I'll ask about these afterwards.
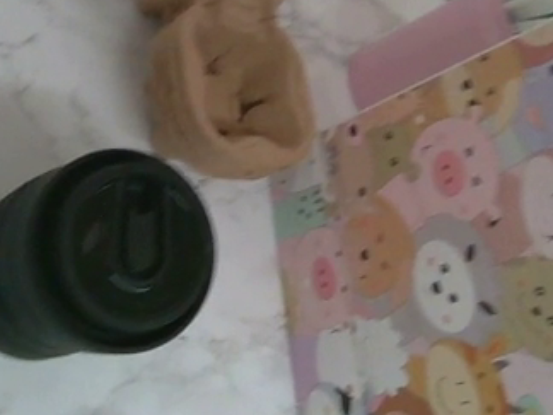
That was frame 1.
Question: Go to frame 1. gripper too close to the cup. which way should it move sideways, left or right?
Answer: right

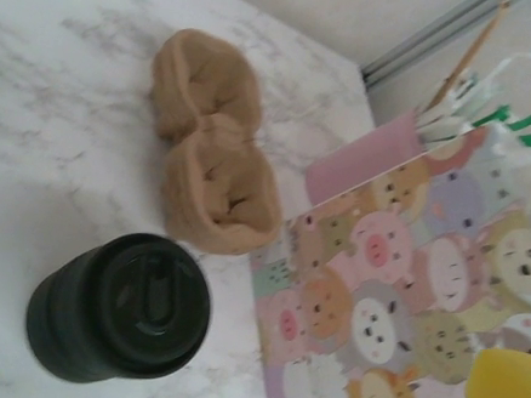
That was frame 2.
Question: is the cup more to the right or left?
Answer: left

